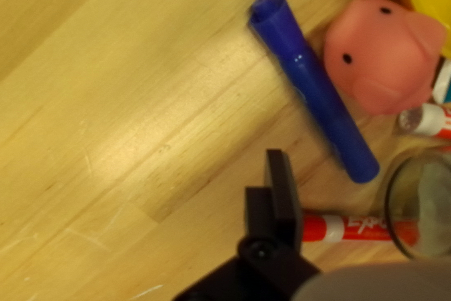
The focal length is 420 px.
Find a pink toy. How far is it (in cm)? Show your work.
Pixel: (386, 39)
Opposite edges: (325, 42), (434, 71)
Size in pixels = √((434 - 325)² + (71 - 42)²) = 113 px
Physical size ≈ 4.3 cm
Distance = focal length · physical size / size in pixels = 420 · 4.3 / 113 = 16.0 cm
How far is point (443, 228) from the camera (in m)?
0.229
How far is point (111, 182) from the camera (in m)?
0.215
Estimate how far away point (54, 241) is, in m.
0.223
